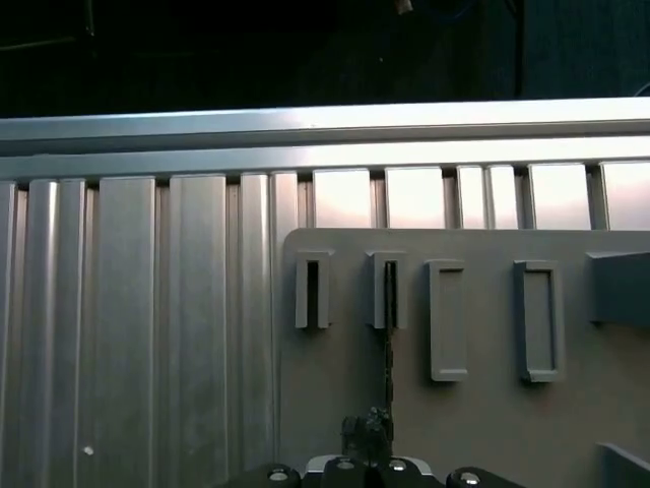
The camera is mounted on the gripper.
Please verify whether the lens is less than 13 cm from the grey fixture at <325, 406>. True or false? false
Please verify whether the lens is less than 50 cm from the worktop at <131, 337>. True or false? true
Please verify whether the lens is less than 9 cm from the spot at <642, 211>. True or false? false
Please verify whether the lens is less than 10 cm from the spot at <579, 338>. True or false? false
